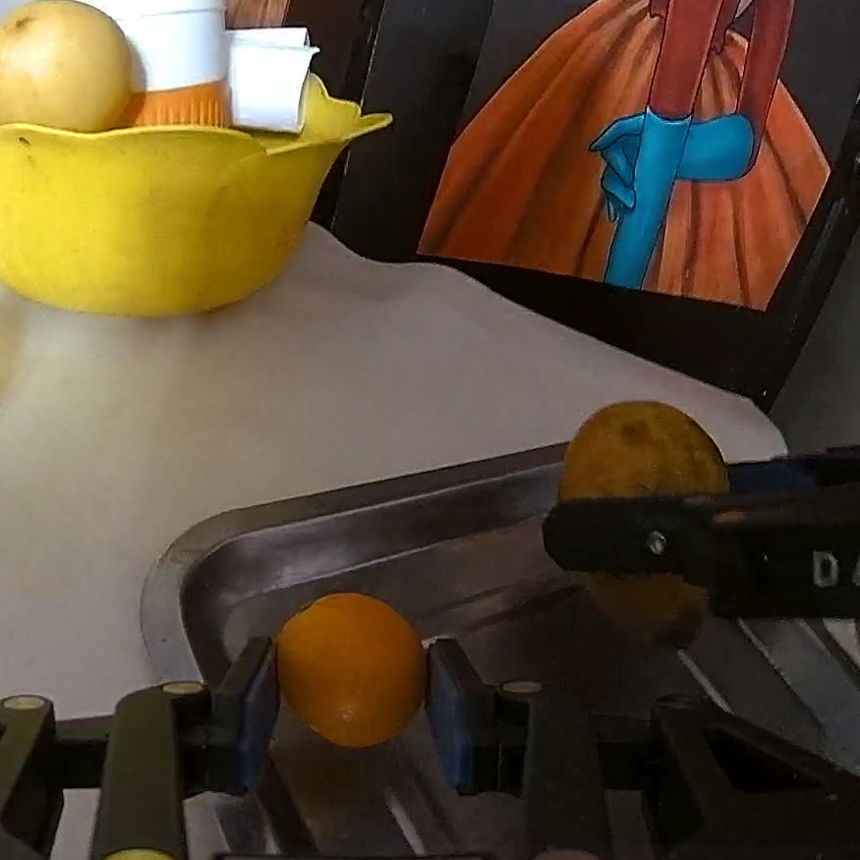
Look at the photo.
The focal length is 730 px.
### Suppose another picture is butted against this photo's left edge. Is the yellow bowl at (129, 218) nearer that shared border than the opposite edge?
yes

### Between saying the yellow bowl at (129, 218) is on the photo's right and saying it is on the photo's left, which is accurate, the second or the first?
the second

